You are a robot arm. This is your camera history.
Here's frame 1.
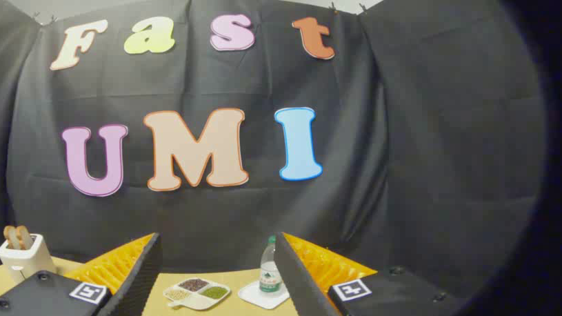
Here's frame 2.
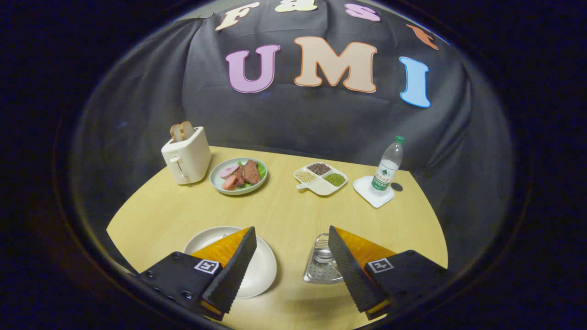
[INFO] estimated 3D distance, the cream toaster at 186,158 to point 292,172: 0.403 metres
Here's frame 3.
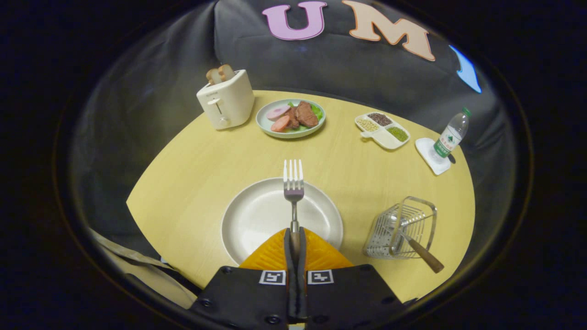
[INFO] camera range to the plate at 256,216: 0.267 metres
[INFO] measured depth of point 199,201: 0.297 metres
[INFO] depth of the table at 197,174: 0.346 metres
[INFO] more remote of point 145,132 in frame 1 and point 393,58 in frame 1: Point 393,58 in frame 1
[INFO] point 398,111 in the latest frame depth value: 0.509 metres
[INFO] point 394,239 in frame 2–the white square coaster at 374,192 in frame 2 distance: 0.200 metres
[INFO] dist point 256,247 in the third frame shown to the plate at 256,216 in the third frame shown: 0.069 metres
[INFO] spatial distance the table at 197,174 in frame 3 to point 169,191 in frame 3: 0.119 metres
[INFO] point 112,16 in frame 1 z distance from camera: 0.713 metres
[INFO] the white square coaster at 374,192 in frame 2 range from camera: 0.456 metres
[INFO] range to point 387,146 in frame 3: 0.356 metres
